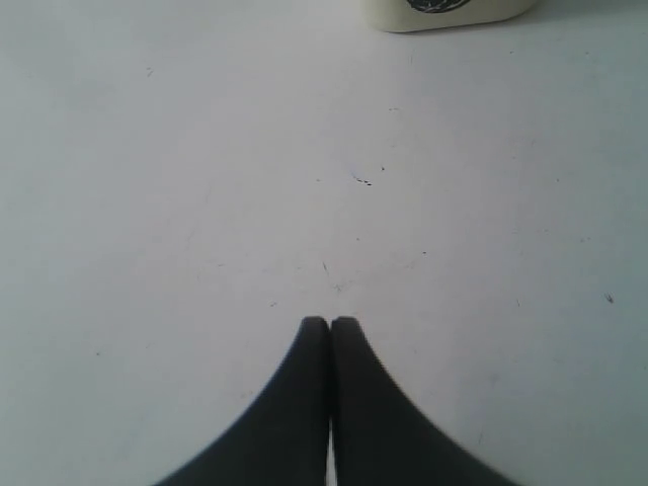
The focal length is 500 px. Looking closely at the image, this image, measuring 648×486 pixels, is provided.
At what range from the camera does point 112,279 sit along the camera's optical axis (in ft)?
0.946

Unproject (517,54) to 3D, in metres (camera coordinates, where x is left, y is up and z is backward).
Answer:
(-0.148, 0.126, -0.380)

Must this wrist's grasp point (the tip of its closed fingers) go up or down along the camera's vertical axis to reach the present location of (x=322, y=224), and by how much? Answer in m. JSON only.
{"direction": "up", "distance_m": 0.030}

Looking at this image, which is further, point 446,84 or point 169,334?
point 446,84

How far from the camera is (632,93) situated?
0.329 m

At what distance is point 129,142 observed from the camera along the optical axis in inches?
15.07

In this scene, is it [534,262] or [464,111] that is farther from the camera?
[464,111]

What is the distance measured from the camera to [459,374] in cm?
21.8

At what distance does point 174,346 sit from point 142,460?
0.053m

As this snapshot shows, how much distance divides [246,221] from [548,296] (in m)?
0.171

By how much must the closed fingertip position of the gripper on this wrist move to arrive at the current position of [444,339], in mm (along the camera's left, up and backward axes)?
(-55, -23, -110)

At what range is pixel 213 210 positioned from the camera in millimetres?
316

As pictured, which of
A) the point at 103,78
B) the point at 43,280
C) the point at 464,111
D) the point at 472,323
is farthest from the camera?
the point at 103,78

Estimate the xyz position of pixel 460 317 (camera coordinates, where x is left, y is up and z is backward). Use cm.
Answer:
(-6.5, -4.6, -23.6)

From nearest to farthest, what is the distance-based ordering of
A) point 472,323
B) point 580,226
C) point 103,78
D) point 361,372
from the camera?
point 361,372 → point 472,323 → point 580,226 → point 103,78

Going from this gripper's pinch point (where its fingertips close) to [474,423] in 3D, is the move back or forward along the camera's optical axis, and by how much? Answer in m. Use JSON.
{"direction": "forward", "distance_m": 0.083}

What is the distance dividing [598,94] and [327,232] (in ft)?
0.678

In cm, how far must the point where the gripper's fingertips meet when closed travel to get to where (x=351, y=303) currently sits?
13.3

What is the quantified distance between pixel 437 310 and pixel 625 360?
7.9 centimetres

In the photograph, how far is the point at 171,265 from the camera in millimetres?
289

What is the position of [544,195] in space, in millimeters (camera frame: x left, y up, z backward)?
(-124, 14, -281)

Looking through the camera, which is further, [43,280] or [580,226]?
[43,280]

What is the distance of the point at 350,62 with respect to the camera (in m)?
0.412

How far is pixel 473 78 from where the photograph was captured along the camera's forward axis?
368mm

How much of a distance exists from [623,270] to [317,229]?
0.511ft

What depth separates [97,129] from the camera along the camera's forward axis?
0.402 metres
